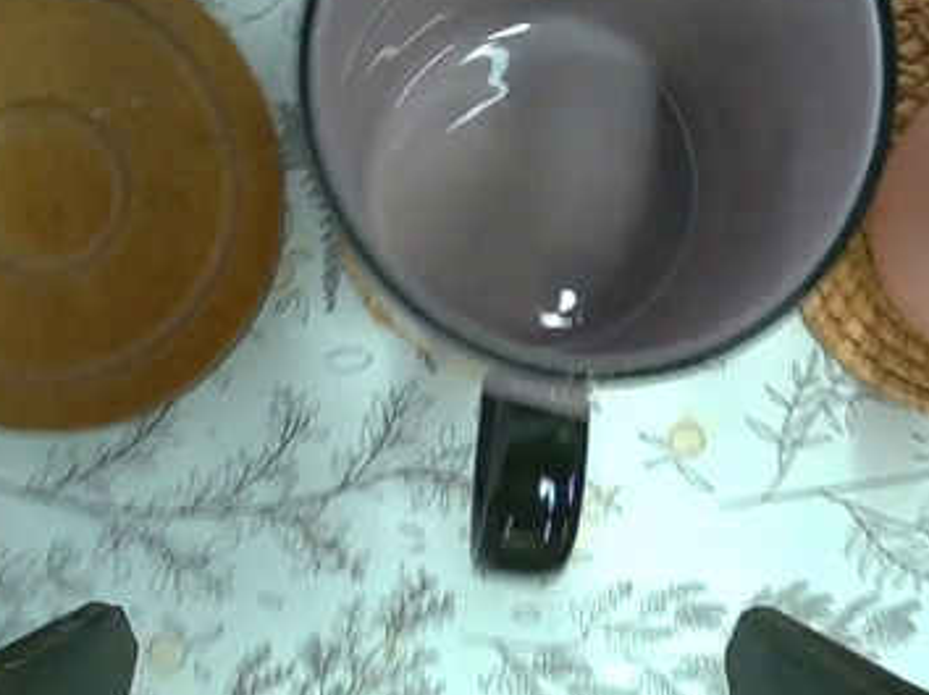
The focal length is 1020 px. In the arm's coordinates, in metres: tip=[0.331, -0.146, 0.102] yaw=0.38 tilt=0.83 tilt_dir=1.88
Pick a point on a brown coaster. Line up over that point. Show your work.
Brown coaster: at (35, 171)
Spot straight below the gripper: (404, 556)
Gap right in the image: about -0.082 m
Gap up in the image: about 0.088 m
Image right, in the arm's axes = (cos(yaw), sin(yaw)) = (cos(0.38), sin(0.38)) = (0.929, 0.371)
Image up, in the arm's axes = (-sin(yaw), cos(yaw)) = (-0.371, 0.929)
Move = gap right * image right + gap up * image up = -0.082 * (0.929, 0.371) + 0.088 * (-0.371, 0.929) = (-0.109, 0.051) m
Target = tip + move = (0.331, -0.146) + (-0.109, 0.051) = (0.222, -0.095) m
Distance to move = sqrt((-0.109)^2 + 0.051^2) = 0.120 m
Lined up before moving (within 0.02 m)? 0.120 >= 0.02, so no
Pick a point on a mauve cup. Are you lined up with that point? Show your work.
Mauve cup: at (599, 77)
Spot straight below the gripper: (404, 556)
Gap right in the image: about 0.043 m
Gap up in the image: about 0.107 m
Image right, in the arm's axes = (cos(yaw), sin(yaw)) = (cos(0.38), sin(0.38)) = (0.929, 0.371)
Image up, in the arm's axes = (-sin(yaw), cos(yaw)) = (-0.371, 0.929)
Move = gap right * image right + gap up * image up = 0.043 * (0.929, 0.371) + 0.107 * (-0.371, 0.929) = (0.000, 0.115) m
Target = tip + move = (0.331, -0.146) + (0.000, 0.115) = (0.331, -0.031) m
Distance to move = sqrt(0.000^2 + 0.115^2) = 0.115 m
Lined up (within 0.02 m)? 0.115 >= 0.02, so no
